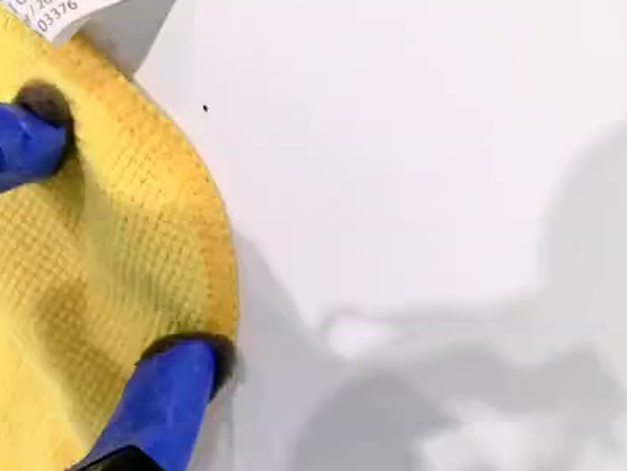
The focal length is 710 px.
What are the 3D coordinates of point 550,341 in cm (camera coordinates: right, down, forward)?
(4.1, 1.9, 12.7)

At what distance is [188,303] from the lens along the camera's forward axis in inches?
5.71

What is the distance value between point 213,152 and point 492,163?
5.4cm

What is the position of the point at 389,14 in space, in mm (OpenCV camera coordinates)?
(13, -38, 127)

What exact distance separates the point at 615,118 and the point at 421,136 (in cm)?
3.1

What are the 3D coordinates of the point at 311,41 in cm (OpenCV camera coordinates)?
(-0.1, -3.5, 13.3)

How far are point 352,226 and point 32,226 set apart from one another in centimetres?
7.3

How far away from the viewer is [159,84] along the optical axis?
0.478ft

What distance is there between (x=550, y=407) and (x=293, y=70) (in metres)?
0.077

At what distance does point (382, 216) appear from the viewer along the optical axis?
0.443 feet

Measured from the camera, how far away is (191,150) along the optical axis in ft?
0.474

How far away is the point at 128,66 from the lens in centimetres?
14.6

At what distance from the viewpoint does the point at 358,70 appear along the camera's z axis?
0.131 meters

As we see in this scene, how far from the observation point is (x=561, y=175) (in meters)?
0.123

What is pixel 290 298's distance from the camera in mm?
145

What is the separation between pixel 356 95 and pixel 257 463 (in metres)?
0.083

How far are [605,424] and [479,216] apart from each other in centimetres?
4.2

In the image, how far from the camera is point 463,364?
0.439 ft
